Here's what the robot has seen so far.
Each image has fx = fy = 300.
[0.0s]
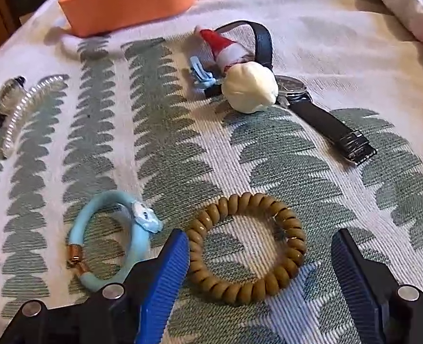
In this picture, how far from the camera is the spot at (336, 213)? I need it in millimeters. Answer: 146
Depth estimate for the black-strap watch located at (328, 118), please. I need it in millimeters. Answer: 183
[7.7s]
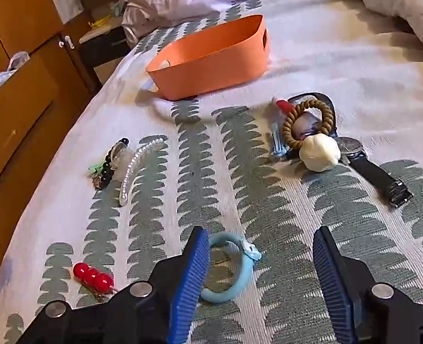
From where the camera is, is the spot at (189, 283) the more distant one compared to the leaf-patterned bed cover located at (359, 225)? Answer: No.
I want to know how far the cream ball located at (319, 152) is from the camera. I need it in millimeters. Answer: 235
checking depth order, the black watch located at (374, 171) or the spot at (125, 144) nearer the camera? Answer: black watch located at (374, 171)
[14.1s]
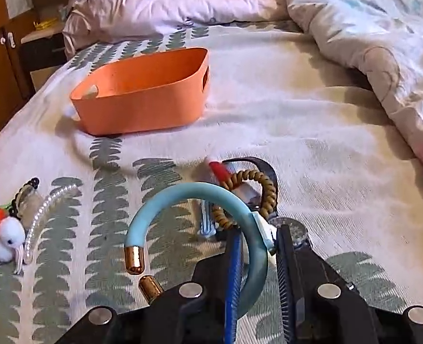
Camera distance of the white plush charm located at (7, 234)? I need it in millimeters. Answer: 235
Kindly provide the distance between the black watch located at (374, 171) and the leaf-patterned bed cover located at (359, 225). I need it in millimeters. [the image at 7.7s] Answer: 59
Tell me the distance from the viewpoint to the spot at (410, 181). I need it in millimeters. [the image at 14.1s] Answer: 268
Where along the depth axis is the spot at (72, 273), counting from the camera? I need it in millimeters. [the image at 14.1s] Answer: 241
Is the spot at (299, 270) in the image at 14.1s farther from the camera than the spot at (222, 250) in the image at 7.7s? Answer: No.
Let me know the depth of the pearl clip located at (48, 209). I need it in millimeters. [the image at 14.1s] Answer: 289
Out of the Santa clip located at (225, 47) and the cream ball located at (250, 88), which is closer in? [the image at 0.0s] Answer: cream ball
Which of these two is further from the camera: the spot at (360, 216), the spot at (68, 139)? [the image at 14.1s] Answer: spot at (68, 139)
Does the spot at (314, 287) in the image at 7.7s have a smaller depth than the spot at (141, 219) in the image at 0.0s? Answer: No.
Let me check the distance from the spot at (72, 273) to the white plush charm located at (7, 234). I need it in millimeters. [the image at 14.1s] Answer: 78
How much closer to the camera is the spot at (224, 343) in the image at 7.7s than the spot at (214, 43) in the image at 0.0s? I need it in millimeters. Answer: 47
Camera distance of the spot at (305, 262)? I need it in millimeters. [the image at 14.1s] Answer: 91
